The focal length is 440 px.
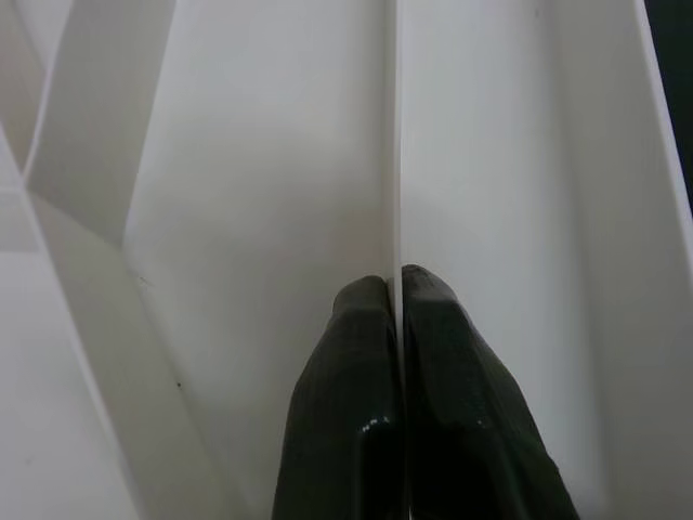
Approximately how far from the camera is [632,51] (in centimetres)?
10.8

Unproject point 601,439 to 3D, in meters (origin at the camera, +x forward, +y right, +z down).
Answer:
(0.095, 0.055, 0.039)

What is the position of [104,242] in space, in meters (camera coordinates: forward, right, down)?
(0.111, -0.062, -0.004)

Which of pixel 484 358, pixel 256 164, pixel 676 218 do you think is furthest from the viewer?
pixel 256 164

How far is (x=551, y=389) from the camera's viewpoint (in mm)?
101

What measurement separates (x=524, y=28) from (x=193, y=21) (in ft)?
0.358

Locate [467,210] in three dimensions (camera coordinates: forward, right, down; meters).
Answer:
(0.118, 0.031, -0.013)

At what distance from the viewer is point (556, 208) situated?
0.114 m

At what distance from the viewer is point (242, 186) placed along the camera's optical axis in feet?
0.427

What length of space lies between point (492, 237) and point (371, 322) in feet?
0.195

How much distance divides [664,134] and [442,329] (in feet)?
0.279

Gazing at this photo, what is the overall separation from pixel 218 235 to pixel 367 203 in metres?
0.041

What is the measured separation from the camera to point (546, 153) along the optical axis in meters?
0.121

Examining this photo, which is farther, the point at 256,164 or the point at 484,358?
the point at 256,164

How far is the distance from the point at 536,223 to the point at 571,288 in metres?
0.018

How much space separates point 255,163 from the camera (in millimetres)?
134

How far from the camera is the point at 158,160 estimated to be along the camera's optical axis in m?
0.125

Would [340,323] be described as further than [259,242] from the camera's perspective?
No

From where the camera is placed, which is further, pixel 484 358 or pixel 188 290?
pixel 188 290

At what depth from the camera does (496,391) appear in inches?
2.45

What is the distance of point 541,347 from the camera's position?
10.6cm

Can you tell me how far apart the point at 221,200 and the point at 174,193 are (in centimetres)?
1.4

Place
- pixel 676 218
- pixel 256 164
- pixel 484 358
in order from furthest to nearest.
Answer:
1. pixel 256 164
2. pixel 676 218
3. pixel 484 358
